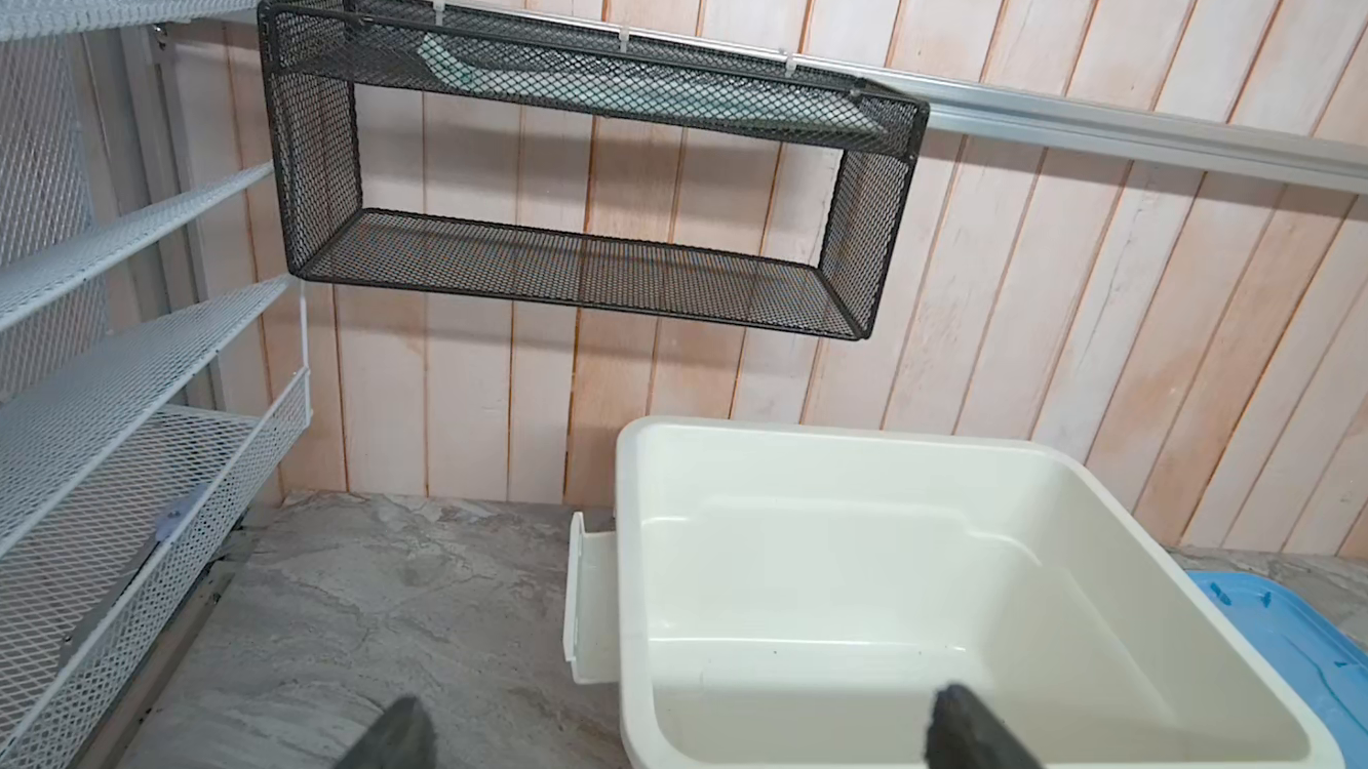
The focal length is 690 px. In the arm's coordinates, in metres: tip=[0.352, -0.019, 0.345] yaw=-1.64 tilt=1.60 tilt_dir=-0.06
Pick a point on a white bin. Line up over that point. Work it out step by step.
White bin: at (832, 573)
Where the gripper would land: below the image
Offset right in the image ≈ 0.151 m
Offset up in the image ≈ 0.328 m
Image right, in the arm's axes = (cos(yaw), sin(yaw)) = (cos(-1.64), sin(-1.64)) = (-0.069, -0.998)
Image up, in the arm's axes = (-sin(yaw), cos(yaw)) = (0.998, -0.069)
Move = offset right × image right + offset up × image up = 0.151 × (-0.069, -0.998) + 0.328 × (0.998, -0.069) = (0.317, -0.173) m
New position = tip + move = (0.352, -0.019) + (0.317, -0.173) = (0.669, -0.192) m
Distance to move = √(0.317² + (-0.173)²) = 0.361 m
Already lined up (within 0.02 m)? 0.361 ≥ 0.02, so no
